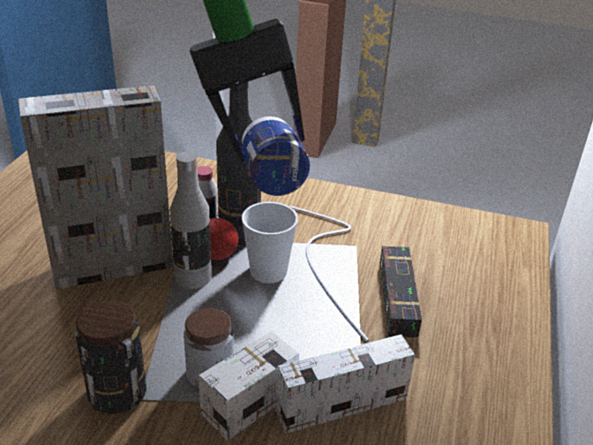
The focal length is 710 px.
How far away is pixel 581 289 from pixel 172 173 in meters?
0.809

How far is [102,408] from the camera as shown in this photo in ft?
3.092

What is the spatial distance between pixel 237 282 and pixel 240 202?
0.136m

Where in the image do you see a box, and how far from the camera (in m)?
(343,382), 0.920 m

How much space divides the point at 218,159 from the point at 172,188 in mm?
250

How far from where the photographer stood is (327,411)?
944 millimetres

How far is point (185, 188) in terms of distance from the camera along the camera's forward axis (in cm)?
106.6

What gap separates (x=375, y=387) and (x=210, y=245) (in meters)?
0.388

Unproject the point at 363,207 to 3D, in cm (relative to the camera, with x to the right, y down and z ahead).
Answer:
(13.0, -3.0, 137.8)

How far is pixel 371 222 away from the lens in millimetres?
1338

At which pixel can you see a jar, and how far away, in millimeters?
(206, 341), 935 millimeters

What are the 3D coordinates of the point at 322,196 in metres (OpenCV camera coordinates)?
(0.051, -0.051, 1.402)

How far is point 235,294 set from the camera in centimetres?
115.6

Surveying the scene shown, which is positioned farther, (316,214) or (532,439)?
(316,214)

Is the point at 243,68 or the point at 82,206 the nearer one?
the point at 243,68

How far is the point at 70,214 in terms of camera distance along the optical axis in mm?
1083

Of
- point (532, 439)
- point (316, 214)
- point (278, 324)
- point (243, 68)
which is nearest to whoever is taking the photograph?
point (243, 68)

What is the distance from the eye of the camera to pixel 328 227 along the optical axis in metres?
1.319

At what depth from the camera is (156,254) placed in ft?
3.868
